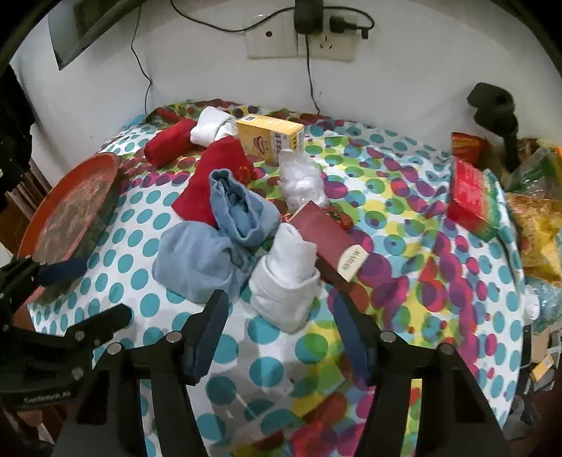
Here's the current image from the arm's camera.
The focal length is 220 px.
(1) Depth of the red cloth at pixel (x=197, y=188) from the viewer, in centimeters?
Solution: Approx. 20.6 centimeters.
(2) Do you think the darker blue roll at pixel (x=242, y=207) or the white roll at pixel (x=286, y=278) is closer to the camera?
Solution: The white roll.
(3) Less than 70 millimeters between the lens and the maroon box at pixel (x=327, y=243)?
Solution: Nope.
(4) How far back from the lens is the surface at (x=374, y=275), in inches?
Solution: Approx. 6.7 inches.
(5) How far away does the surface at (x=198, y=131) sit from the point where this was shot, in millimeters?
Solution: Approx. 274 millimeters.
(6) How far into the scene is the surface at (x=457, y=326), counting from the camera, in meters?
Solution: Approx. 0.132 meters.
